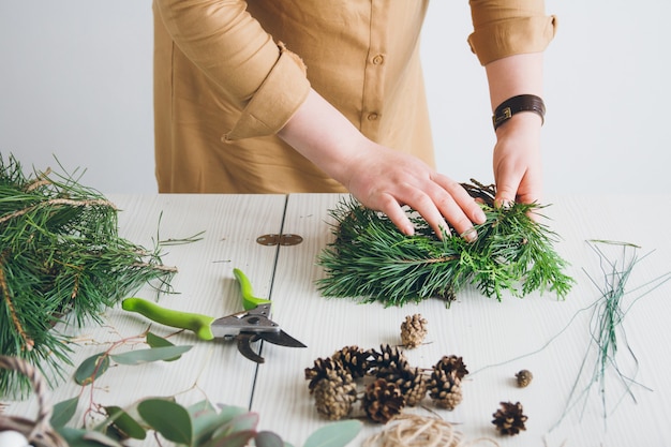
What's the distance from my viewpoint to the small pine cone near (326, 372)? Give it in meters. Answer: 1.20 m
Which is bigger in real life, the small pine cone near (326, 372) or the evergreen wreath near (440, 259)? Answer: The evergreen wreath
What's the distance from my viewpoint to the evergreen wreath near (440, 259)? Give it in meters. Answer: 1.36 m
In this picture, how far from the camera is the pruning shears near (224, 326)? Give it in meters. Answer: 1.28 m
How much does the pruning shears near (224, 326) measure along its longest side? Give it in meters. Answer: 0.20 m
